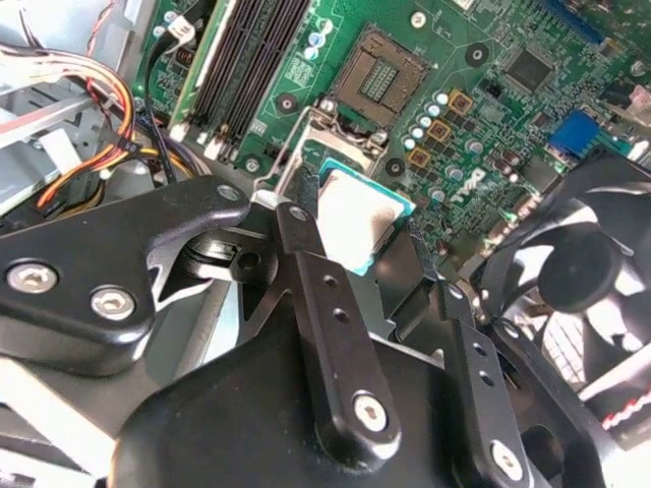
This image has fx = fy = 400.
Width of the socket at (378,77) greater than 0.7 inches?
yes
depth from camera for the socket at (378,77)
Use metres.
0.220 metres
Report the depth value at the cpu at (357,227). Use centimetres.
15.1 centimetres
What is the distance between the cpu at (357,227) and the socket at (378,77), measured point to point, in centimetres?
11.0 centimetres
